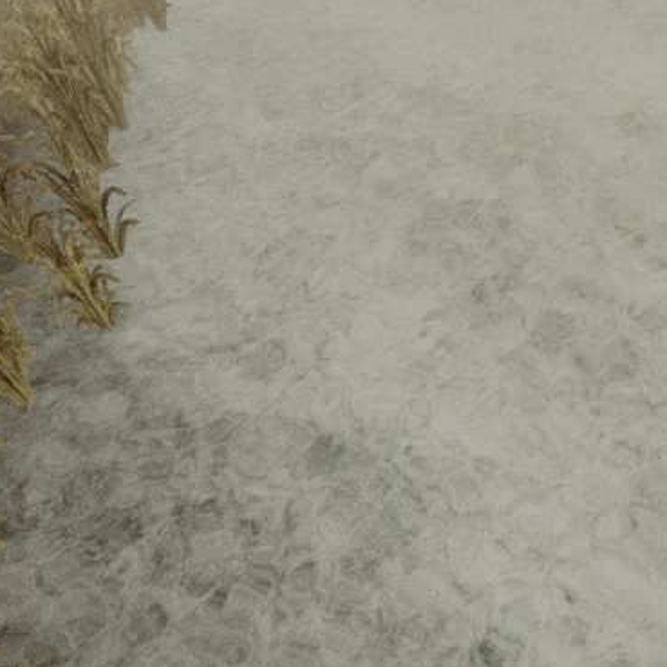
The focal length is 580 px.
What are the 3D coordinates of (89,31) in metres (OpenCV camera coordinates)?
(-2.73, -3.47, 7.06)

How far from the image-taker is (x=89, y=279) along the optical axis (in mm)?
5039

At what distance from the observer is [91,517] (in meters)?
4.46

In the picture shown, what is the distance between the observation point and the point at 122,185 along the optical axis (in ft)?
23.5

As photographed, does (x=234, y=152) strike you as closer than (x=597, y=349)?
No

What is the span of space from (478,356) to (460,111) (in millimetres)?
4053

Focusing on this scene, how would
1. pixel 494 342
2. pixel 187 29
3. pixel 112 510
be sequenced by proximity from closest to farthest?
pixel 112 510 < pixel 494 342 < pixel 187 29

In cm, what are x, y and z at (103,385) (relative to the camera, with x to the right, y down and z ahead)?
(-190, 44, 523)

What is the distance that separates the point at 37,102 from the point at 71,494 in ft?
14.6

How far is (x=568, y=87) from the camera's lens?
7376 mm

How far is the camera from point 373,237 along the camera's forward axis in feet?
19.6

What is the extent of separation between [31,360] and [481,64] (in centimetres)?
677

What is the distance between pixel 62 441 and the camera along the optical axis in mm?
4930

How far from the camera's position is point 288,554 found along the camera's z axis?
4.03 m

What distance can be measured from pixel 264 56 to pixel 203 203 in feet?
11.6

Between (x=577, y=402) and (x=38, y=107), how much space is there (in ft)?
21.0

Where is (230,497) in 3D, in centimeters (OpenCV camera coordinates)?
(-72, 119, 437)

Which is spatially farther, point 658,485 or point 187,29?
point 187,29

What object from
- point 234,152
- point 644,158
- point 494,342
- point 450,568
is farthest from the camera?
point 234,152

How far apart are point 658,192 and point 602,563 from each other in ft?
13.7

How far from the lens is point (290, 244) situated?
20.0 feet

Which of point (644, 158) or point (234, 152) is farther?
point (234, 152)

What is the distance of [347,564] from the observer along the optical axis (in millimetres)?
3902
